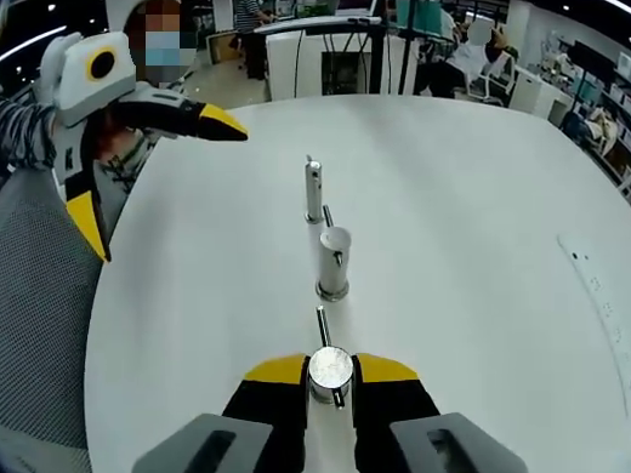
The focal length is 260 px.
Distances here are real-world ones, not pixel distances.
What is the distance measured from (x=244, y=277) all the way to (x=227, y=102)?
112.72 inches

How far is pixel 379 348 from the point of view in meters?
0.173

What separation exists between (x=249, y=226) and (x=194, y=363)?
0.463 feet

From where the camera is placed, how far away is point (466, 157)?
1.114ft

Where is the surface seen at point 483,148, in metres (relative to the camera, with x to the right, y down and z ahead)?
(0.294, -0.156, 0.363)

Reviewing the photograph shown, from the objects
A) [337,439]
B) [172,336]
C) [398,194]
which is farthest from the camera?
[398,194]

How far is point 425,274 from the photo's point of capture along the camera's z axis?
0.211 metres

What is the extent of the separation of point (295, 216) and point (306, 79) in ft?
6.061

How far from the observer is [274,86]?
1.750m

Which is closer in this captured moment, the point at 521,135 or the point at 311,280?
the point at 311,280

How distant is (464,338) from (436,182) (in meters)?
0.197

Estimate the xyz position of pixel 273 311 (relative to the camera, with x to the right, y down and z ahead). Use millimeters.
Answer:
(-33, 58, 194)

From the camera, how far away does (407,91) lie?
1.834 m

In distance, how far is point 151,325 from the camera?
0.597 feet

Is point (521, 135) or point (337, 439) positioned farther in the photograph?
point (521, 135)

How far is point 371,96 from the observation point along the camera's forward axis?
1.601ft

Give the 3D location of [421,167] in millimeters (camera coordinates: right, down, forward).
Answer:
(141, -92, 315)

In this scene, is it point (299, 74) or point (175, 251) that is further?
point (299, 74)

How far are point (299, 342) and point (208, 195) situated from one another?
204 millimetres

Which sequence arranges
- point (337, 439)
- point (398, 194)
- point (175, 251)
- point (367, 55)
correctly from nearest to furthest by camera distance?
1. point (337, 439)
2. point (175, 251)
3. point (398, 194)
4. point (367, 55)

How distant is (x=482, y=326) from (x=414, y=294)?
0.229 feet

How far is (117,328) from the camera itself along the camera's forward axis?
0.177 m

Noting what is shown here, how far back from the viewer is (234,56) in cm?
384.2
